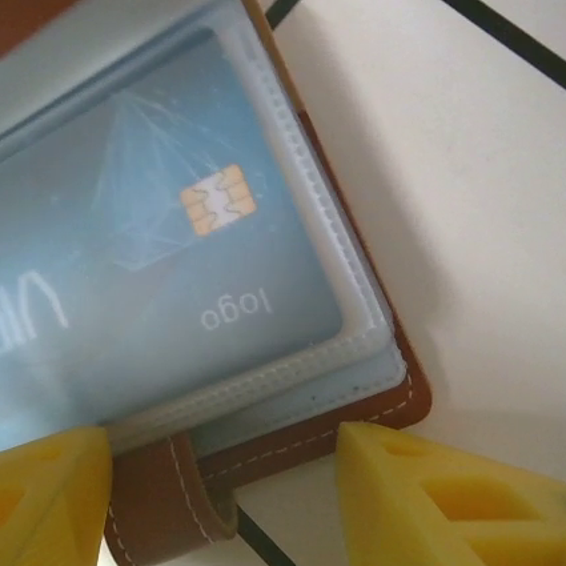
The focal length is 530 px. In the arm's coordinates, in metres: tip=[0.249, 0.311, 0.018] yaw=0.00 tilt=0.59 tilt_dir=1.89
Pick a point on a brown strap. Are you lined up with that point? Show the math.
Brown strap: pixel (164, 516)
Where the gripper would land: (221, 452)
Offset right in the picture ≈ -0.009 m
Offset up in the picture ≈ -0.010 m
Picture right, in the arm's axes = (cos(yaw), sin(yaw)) = (cos(0.00), sin(0.00)) = (1.000, 0.000)
Picture up, in the arm's axes = (-sin(yaw), cos(yaw)) = (0.000, 1.000)
Move = offset right × picture right + offset up × picture up = -0.009 × (1.000, 0.000) + (-0.010) × (0.000, 1.000) = (-0.009, -0.010) m
New position = tip + move = (0.249, 0.311) + (-0.009, -0.010) = (0.240, 0.301) m
Length of the move = √((-0.009)² + (-0.010)²) = 0.013 m
Lined up (within 0.02 m)? 0.013 < 0.02, so yes
